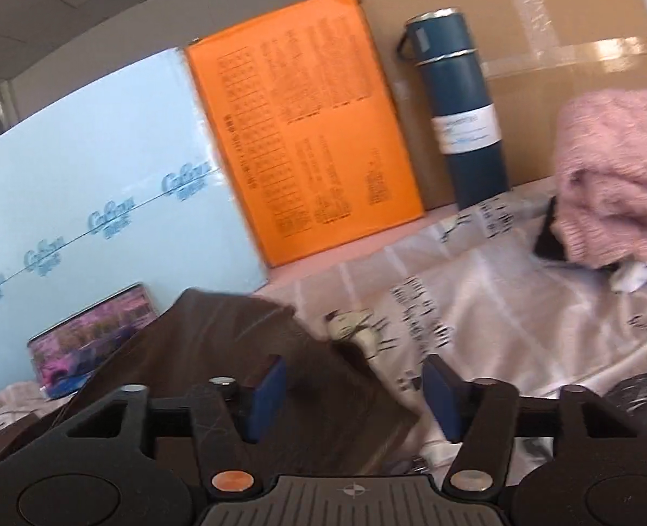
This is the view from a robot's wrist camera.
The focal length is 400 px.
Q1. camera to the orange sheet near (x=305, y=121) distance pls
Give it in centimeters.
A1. 43.1

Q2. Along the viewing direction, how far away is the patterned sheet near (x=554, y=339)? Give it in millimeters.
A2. 194

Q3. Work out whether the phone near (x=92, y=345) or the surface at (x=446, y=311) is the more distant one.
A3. phone near (x=92, y=345)

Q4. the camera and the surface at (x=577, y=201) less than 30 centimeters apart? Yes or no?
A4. yes

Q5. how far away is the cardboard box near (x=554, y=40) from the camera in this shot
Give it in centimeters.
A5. 38.4

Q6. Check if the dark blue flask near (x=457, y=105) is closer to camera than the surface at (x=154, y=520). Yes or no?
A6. no

